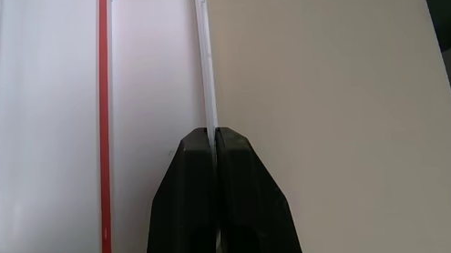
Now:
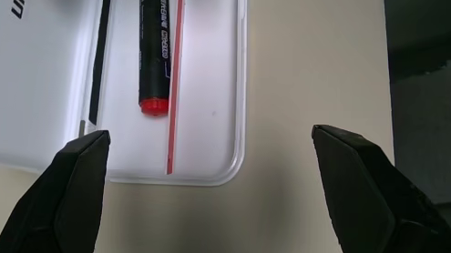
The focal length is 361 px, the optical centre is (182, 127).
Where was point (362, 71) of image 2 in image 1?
[397, 65]
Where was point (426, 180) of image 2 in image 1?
hidden
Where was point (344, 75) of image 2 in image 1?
[373, 75]
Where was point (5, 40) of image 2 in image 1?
out of view
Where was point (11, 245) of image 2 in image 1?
on the gripper
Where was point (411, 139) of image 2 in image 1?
hidden
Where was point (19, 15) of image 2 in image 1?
out of view
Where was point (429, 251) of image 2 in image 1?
on the gripper
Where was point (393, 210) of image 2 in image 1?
on the gripper
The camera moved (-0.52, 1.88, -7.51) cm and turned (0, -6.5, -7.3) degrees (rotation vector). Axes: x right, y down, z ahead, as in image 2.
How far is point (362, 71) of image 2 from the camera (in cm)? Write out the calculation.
In image 1: (397, 65)
Lens distortion: small
Corrected for the turn = (397, 65) rotated by (0, 6.5, 7.3) degrees = (464, 93)
Disparity in x = 464 − 362 = 102 px
Pixels from centre = 464 − 182 = 282 px
Depth = (focal length × move right − pixels from centre × move ahead) ÷ disparity = (361 × (-0.52) − 282 × (-7.51)) ÷ 102 = (-187.72 − (-2117.82)) ÷ 102 = 1930.1 ÷ 102 = 18.9 cm
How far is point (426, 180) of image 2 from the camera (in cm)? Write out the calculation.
In image 1: hidden, so can't triangulate
Depth by eye ≈ 86.0 cm
